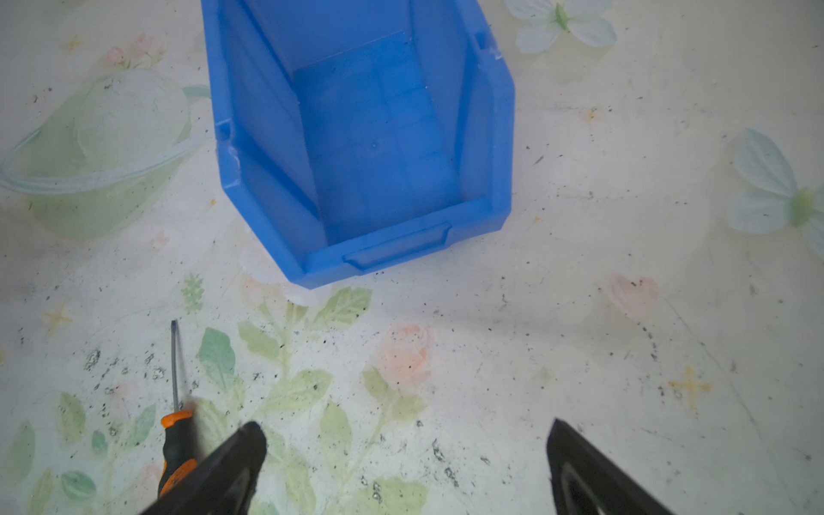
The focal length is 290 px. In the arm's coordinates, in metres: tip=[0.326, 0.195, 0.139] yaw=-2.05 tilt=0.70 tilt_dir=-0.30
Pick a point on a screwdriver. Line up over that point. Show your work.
Screwdriver: pixel (178, 447)
Going straight down, the gripper lands at: (426, 381)
Offset right in the image ≈ -0.187 m
Offset up in the image ≈ -0.045 m
Image right, in the arm's axes = (cos(yaw), sin(yaw)) = (cos(-2.05), sin(-2.05)) = (-0.461, -0.887)
Image up, in the arm's axes = (-sin(yaw), cos(yaw)) = (0.887, -0.461)
Move = offset right × image right + offset up × image up = -0.187 × (-0.461, -0.887) + (-0.045) × (0.887, -0.461) = (0.046, 0.187) m
Goal = tip + move = (0.326, 0.195) + (0.046, 0.187) = (0.372, 0.382) m
Distance to move = √(0.046² + 0.187²) = 0.193 m
Lined up to begin with (within 0.02 m)? 0.193 ≥ 0.02, so no
